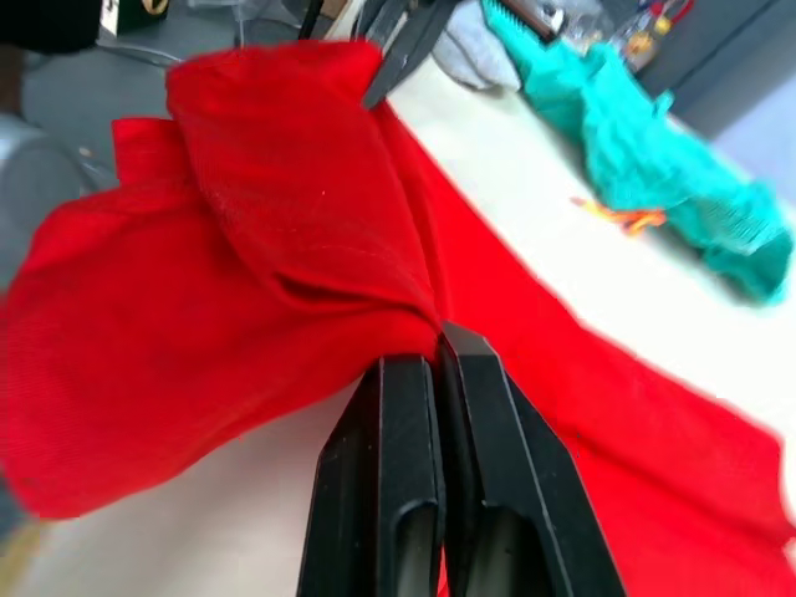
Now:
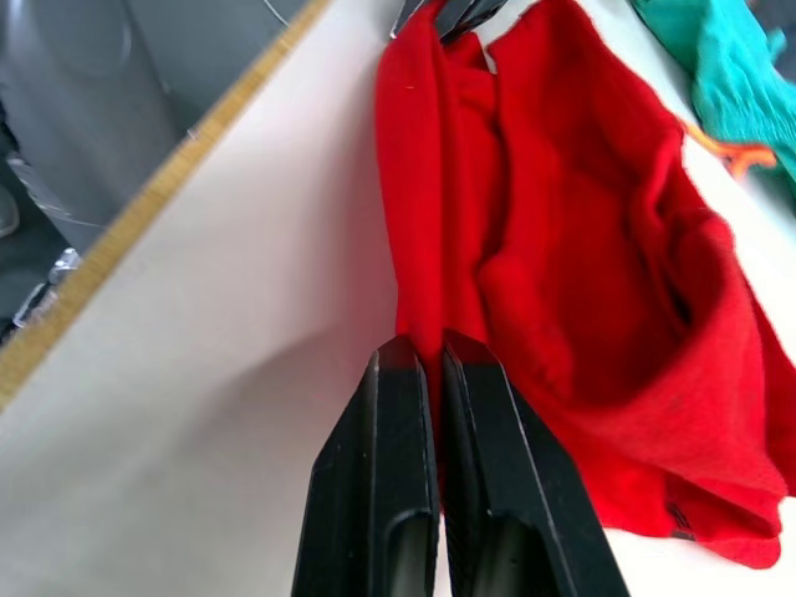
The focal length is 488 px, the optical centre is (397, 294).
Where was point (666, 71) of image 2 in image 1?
[561, 155]
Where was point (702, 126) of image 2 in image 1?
[599, 197]
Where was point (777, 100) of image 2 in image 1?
[655, 169]
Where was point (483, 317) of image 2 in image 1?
hidden
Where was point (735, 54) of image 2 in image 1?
[616, 132]
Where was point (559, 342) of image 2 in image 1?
hidden
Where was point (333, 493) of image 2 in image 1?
on the gripper
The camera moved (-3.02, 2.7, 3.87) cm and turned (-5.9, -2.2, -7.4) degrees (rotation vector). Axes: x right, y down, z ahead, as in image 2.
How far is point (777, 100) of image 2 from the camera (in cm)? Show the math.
Same point in image 1: (655, 169)
Lens distortion: too large to triangulate
Estimated depth ≈ 35.7 cm
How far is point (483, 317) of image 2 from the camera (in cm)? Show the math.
Same point in image 1: hidden, so can't triangulate
Estimated depth ≈ 12.9 cm
